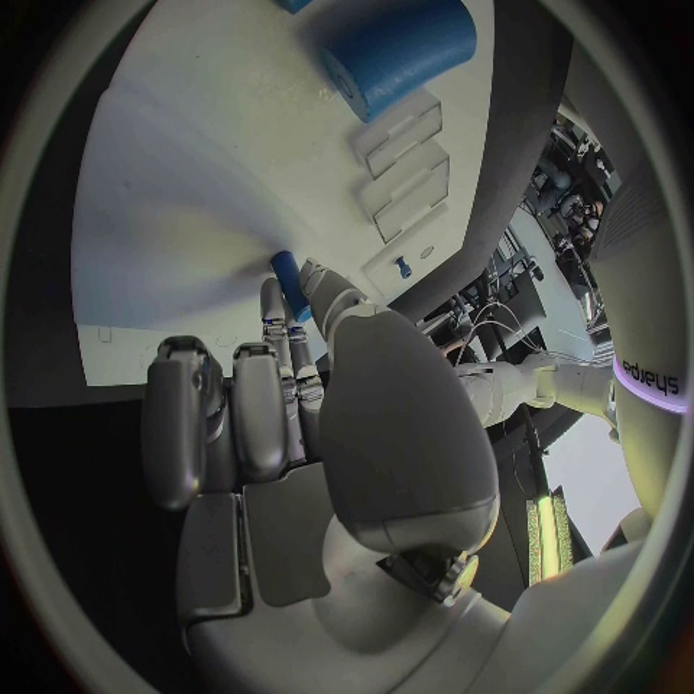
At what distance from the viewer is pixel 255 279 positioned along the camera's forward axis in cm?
14.5

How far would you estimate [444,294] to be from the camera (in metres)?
0.536

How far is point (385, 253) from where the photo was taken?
0.658 feet

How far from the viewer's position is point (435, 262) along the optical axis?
0.966ft

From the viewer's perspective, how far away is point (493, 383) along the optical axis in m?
0.301

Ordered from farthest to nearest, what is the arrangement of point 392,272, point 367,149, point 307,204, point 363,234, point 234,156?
point 392,272
point 363,234
point 307,204
point 367,149
point 234,156

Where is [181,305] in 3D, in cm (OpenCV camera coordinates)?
(-12.3, -2.5, 11.9)

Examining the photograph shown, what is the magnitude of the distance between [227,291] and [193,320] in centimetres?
4.0

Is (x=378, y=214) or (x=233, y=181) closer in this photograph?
(x=233, y=181)

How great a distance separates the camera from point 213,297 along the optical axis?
0.434ft

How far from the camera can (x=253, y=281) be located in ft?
0.475

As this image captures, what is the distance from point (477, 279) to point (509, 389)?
607 millimetres

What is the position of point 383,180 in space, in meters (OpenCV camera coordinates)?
(0.028, -0.087, 0.107)

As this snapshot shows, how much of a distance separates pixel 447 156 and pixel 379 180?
0.051 metres

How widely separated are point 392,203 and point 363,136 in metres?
0.046

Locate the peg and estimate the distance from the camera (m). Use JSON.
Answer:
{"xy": [289, 282], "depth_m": 0.126}

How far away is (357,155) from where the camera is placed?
3.90 inches

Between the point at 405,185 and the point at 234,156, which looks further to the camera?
the point at 405,185
